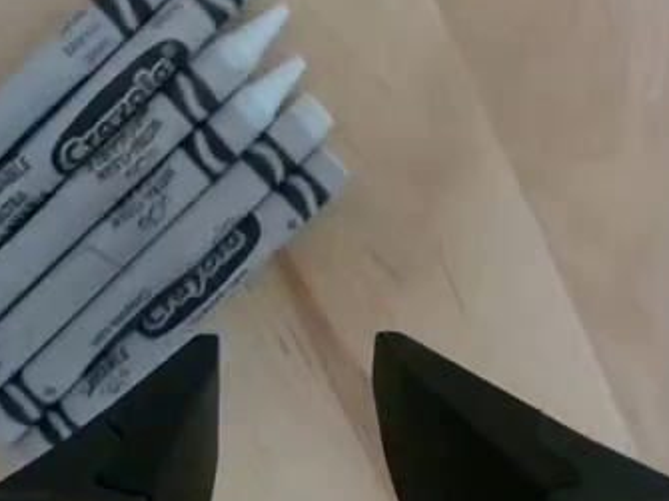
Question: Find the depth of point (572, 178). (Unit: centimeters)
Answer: 13.6cm.

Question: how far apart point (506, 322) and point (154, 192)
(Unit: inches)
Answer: 3.1in.

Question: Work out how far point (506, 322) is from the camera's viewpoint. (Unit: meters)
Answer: 0.140m.

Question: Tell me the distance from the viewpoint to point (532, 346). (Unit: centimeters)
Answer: 14.4cm.

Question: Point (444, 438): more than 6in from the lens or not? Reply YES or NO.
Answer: NO.

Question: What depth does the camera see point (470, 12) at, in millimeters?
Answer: 121mm.

